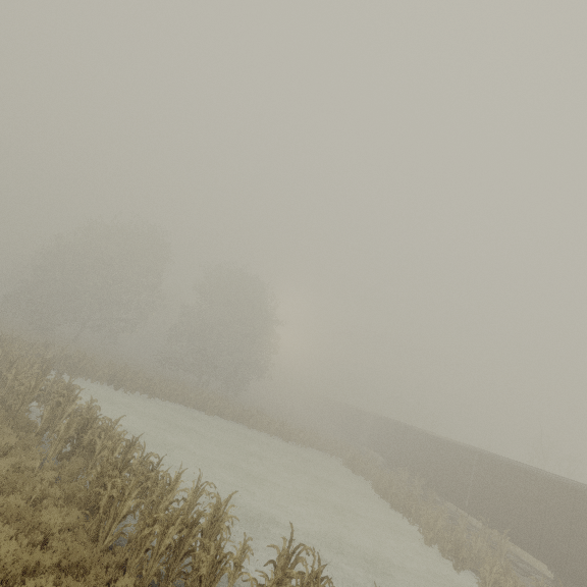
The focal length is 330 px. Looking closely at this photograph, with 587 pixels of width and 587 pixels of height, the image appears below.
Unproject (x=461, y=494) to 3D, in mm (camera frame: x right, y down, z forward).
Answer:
(10754, 12952, 20750)

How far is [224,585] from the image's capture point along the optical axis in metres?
8.28

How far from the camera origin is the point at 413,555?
15.8m

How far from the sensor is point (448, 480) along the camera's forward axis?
2231 cm

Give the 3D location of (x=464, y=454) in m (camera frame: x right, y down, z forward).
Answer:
(11.54, 10.89, 21.89)

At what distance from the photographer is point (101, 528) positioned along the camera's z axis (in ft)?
25.1

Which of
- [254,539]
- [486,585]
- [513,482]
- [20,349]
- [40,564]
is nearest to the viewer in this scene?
[40,564]

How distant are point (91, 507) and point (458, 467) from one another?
22004mm

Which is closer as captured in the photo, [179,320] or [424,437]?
[424,437]

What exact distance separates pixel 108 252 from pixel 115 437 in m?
34.7

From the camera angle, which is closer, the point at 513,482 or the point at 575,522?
the point at 575,522

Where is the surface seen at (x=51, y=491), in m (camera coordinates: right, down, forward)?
(-6.40, 5.25, 8.61)

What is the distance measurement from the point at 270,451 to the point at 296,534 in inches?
572

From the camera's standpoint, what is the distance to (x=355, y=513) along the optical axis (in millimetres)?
19324

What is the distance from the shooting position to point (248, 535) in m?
11.4

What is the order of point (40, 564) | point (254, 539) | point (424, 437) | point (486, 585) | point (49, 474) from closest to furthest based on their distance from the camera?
point (40, 564) < point (49, 474) < point (254, 539) < point (486, 585) < point (424, 437)

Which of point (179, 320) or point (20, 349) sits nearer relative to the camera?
point (20, 349)
